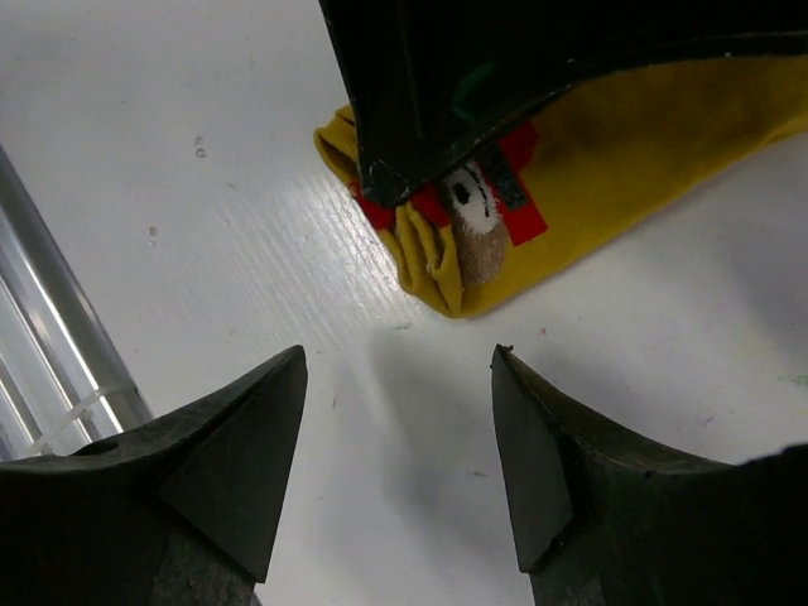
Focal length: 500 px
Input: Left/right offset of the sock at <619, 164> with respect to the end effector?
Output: Right: 6.6 centimeters
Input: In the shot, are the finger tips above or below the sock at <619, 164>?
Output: Below
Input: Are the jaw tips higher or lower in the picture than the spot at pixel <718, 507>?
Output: Higher
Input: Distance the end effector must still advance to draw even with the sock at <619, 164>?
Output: Approx. 4.5 centimeters
